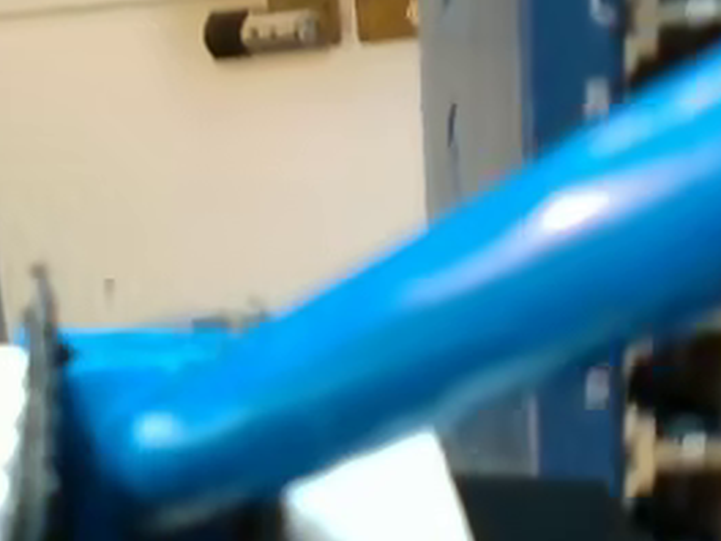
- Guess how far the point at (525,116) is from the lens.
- 16.2 centimetres
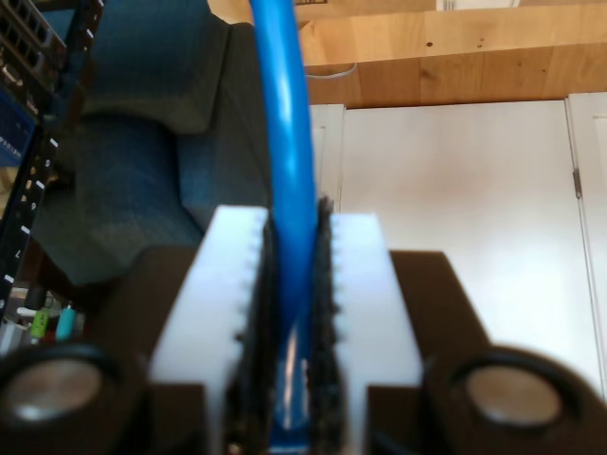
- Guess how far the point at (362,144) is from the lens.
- 212.2 centimetres
